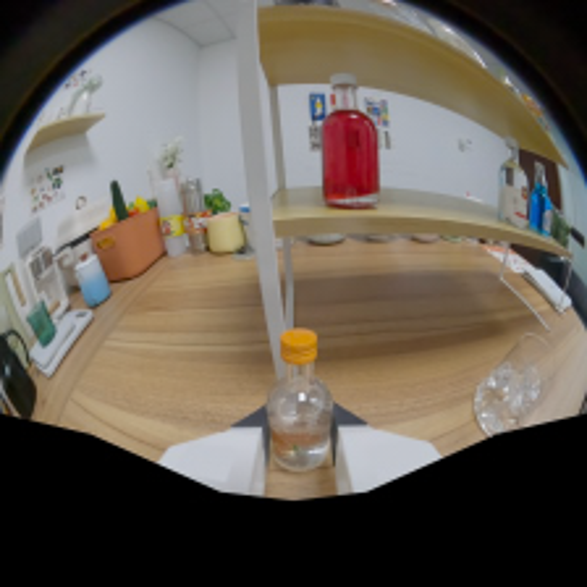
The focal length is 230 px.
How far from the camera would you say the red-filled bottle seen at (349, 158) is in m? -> 0.115
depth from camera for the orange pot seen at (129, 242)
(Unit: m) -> 0.431
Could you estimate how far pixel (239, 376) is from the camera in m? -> 0.225
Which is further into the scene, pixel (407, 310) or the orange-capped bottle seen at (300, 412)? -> pixel (407, 310)
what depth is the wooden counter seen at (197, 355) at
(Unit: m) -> 0.253
